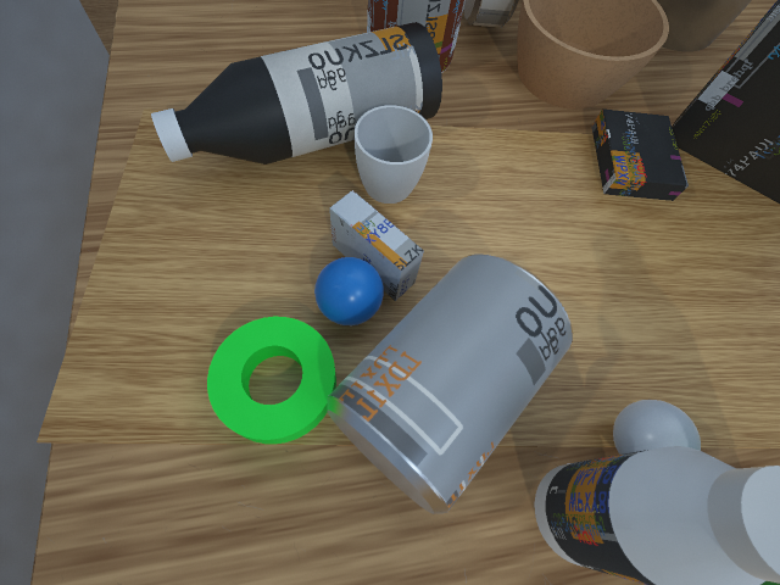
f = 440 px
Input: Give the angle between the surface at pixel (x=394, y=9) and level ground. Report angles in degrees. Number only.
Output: 90
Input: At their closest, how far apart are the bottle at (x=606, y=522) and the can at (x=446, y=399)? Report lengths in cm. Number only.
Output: 3.5
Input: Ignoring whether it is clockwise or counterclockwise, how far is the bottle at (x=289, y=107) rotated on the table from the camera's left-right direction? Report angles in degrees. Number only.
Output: 24
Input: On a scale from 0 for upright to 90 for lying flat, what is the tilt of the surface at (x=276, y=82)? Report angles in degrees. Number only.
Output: 70
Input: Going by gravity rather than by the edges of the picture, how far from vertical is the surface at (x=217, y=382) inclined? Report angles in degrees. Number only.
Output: 90
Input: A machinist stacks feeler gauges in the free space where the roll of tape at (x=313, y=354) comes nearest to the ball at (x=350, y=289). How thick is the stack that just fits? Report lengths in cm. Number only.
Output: 1.0
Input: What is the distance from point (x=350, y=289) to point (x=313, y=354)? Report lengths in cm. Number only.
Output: 4.1
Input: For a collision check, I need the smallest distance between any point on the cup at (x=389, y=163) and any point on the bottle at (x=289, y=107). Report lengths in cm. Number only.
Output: 0.6
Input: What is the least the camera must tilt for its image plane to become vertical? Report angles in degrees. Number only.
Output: 65
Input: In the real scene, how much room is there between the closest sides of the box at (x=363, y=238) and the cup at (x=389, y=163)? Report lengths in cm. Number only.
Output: 2.2
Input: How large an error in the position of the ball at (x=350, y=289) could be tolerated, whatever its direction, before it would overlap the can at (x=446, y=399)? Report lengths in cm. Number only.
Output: 2.0
